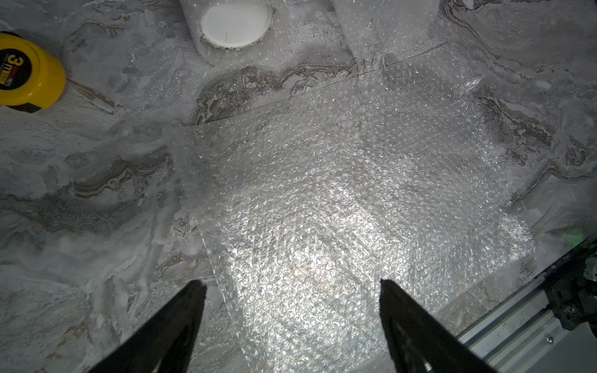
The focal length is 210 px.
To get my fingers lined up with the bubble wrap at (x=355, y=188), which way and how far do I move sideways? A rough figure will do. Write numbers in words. Right three inches
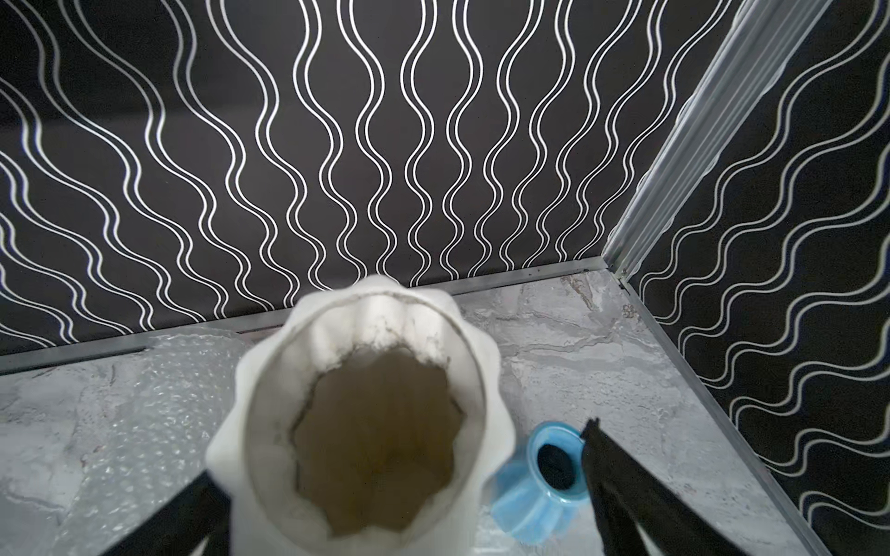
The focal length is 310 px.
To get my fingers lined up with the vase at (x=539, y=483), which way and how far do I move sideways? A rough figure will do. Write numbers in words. Right two inches
